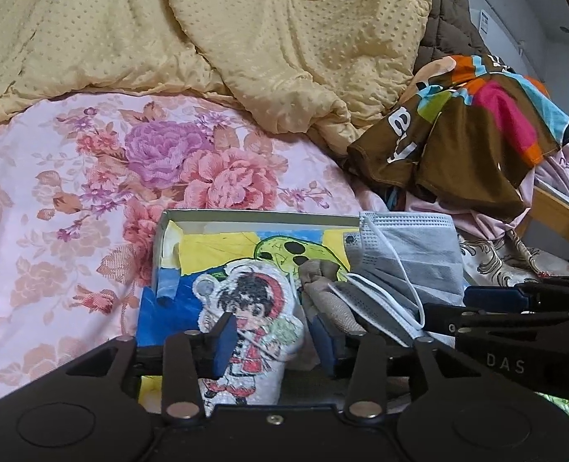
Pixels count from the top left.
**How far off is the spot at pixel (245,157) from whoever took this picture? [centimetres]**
46.4

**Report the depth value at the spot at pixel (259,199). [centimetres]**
43.4

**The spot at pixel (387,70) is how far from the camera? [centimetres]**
58.1

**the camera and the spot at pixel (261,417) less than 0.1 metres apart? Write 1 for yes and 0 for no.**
1

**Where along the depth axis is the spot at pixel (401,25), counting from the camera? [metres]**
0.542

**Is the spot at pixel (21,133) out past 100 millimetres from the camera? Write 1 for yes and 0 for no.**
1

